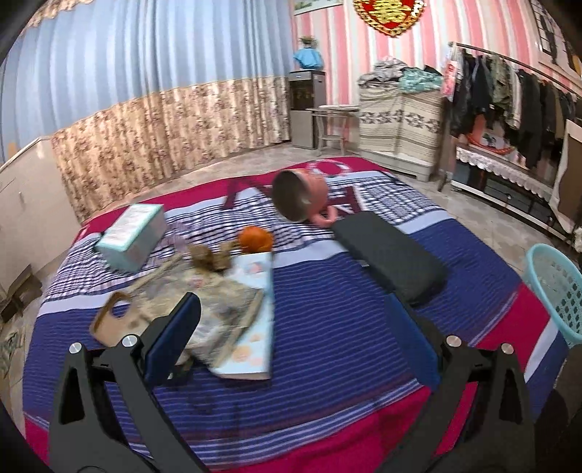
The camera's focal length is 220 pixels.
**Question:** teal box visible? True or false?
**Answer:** true

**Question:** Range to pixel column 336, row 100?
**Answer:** 240.5cm

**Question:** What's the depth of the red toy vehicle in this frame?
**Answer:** I don't see any red toy vehicle in this image.

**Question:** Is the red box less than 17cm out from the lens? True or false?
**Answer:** The camera can't see the red box from here.

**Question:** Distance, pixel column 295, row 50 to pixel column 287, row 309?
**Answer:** 326.6cm

